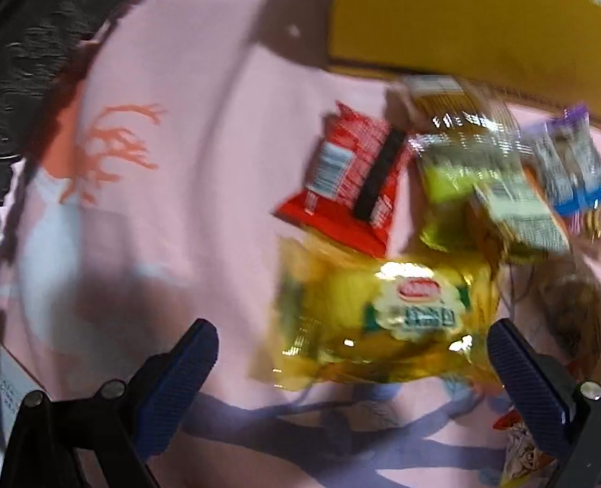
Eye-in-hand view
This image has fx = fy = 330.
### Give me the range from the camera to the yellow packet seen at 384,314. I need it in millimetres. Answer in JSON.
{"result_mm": 133}

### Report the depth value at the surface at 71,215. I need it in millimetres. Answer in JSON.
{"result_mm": 197}

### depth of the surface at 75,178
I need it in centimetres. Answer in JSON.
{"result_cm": 20.1}

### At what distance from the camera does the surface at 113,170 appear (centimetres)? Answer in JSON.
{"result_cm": 18.5}

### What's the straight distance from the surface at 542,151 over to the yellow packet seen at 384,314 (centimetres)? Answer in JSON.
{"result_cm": 16.1}

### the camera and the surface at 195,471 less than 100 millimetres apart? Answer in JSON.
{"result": false}

